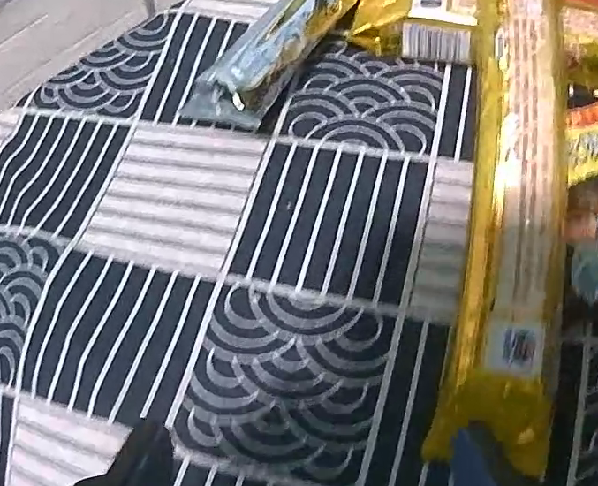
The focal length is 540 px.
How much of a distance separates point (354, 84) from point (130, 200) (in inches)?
4.77

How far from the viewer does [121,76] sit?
0.274 m

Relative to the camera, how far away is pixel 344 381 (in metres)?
0.195

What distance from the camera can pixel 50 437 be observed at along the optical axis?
7.56 inches

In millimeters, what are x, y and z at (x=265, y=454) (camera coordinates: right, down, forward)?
(-12, 75, 184)

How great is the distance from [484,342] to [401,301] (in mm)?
53

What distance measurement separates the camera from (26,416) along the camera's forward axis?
199mm

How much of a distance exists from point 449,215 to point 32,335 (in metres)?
0.186

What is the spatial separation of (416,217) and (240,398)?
0.103 meters

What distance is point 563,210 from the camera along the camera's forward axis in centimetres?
16.7

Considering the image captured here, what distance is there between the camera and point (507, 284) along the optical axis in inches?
6.36

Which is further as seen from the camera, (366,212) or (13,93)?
(13,93)

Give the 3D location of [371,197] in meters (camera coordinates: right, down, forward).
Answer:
(0.031, -0.020, 0.231)

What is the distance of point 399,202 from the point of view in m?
0.228

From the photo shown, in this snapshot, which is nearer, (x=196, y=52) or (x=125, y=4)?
(x=196, y=52)

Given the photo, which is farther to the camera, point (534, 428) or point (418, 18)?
point (418, 18)

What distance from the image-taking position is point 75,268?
0.227m

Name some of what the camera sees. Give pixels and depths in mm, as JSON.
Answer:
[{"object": "checked tabletop", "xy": [278, 258], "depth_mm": 223}, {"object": "long gold pack", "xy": [517, 187], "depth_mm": 171}]
